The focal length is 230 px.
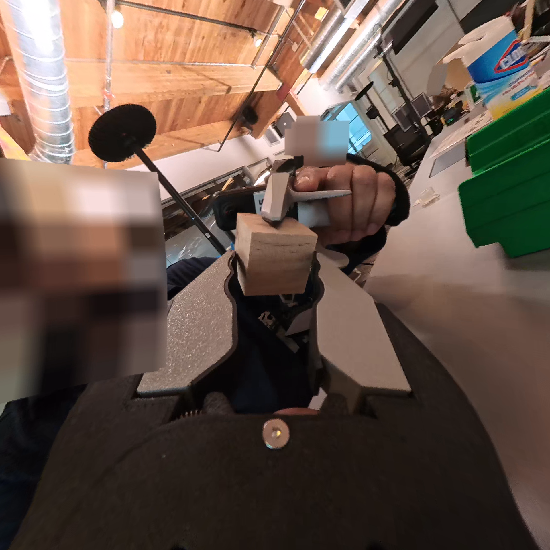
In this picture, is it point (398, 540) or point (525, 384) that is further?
point (525, 384)

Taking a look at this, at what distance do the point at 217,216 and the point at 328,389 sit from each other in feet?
0.77

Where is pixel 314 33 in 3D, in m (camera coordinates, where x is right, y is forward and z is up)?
(0.653, 3.853, 4.039)

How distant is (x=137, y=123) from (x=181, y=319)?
172.9cm

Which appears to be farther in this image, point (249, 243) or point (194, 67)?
point (194, 67)

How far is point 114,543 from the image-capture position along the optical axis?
0.04m

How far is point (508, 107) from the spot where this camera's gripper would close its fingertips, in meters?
0.74

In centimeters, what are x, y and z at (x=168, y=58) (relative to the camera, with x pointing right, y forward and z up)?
(-136.4, 294.1, 276.2)

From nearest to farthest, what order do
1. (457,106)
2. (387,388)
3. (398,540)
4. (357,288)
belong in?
(398,540)
(387,388)
(357,288)
(457,106)

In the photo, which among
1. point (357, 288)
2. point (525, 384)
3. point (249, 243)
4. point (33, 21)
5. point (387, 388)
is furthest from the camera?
point (33, 21)

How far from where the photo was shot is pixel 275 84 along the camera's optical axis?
434.0 centimetres

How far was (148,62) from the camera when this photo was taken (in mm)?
2831

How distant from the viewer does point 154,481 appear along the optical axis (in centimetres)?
4.3

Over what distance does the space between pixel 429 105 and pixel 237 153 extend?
342.2cm

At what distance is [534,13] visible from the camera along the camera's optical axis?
4.873ft

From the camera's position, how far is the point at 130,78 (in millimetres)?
2664

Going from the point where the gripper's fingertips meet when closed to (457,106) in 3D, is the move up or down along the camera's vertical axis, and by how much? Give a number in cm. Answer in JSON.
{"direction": "up", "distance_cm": 125.4}

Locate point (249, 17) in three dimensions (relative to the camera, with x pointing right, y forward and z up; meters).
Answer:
(-0.352, 3.207, 3.573)

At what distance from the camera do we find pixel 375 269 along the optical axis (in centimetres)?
43.9

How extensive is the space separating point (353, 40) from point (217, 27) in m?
2.92

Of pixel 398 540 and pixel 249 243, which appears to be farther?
pixel 249 243

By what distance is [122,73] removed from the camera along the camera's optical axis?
260.5 cm

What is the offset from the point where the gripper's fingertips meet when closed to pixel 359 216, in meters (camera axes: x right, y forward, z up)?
(0.074, 0.050, 0.037)

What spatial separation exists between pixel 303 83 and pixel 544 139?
5927mm

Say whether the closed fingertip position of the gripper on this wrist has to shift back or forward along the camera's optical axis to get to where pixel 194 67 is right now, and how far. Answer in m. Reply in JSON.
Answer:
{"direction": "forward", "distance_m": 3.142}

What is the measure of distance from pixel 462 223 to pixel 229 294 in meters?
0.43

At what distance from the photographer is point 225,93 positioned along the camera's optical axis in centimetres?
370.3
